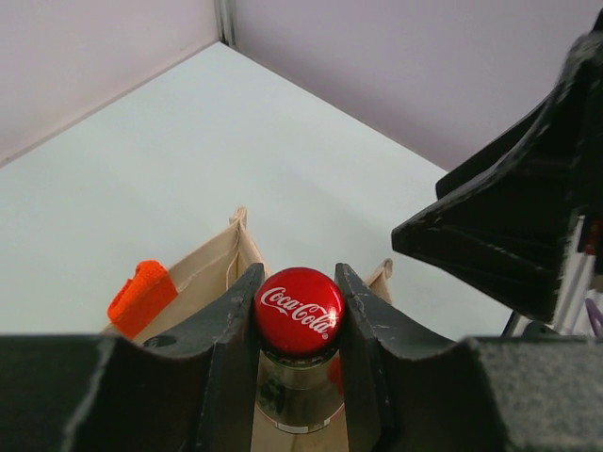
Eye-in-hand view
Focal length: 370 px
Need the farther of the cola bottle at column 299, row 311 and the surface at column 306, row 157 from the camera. The surface at column 306, row 157.
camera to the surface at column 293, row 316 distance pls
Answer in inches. 3.6 inches.
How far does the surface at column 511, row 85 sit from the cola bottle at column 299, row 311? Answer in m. 0.563 meters.
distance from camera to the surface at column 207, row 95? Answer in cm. 67.4 centimeters.
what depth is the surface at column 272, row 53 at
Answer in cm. 75.3 centimeters.
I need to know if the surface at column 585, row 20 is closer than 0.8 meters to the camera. Yes.
